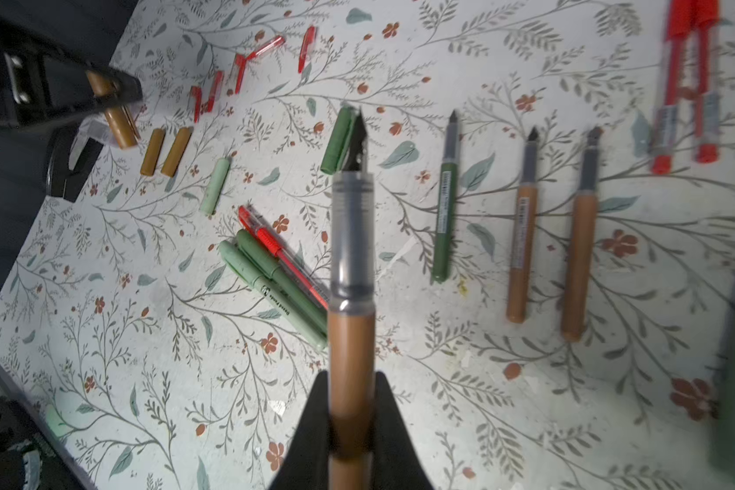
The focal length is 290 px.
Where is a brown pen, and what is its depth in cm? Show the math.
Location: (585, 206)
Edge pixels: (571, 342), (593, 128)
Apparent span = sqrt((593 - 571)**2 + (342 - 128)**2) = 215 px
Actual span ~ 12.8 cm
Depth = focal length * actual span / apparent span = 290 * 12.8 / 215 = 17.3 cm
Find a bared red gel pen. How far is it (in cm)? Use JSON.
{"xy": [679, 27], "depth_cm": 18.2}
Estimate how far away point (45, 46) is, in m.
0.206
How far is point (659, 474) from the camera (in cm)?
14.3
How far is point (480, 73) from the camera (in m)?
0.234
